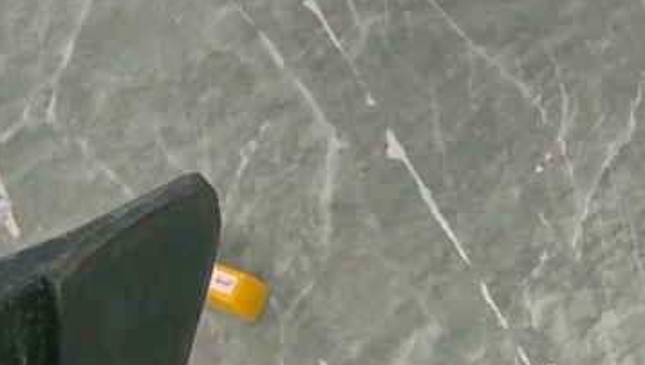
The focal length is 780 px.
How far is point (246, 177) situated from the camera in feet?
1.648

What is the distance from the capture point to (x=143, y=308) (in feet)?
0.412

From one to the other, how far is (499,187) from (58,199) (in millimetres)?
269

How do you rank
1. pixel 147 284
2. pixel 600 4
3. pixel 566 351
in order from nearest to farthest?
pixel 147 284, pixel 566 351, pixel 600 4

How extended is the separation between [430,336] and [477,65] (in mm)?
177

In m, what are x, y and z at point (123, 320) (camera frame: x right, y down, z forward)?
(-0.027, 0.019, 0.119)

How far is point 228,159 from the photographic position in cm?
50.8

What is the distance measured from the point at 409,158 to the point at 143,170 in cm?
16.5

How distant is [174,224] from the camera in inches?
5.38

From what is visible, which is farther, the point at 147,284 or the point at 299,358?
the point at 299,358

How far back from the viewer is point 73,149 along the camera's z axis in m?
0.525

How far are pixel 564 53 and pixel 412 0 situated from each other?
11.0 centimetres

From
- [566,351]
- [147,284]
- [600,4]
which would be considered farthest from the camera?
[600,4]

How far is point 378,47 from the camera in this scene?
20.45 inches

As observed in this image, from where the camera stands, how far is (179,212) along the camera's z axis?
0.139 m

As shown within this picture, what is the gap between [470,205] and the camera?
47.7 cm

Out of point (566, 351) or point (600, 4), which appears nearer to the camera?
point (566, 351)

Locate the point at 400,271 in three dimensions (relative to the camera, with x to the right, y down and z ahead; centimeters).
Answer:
(4.8, 5.2, 47.0)

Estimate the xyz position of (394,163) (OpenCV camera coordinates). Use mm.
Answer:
(47, -12, 493)

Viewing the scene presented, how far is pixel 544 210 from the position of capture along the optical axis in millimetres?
469

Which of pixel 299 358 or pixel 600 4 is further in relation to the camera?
pixel 600 4

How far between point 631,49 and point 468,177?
144 mm

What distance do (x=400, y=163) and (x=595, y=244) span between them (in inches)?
5.13
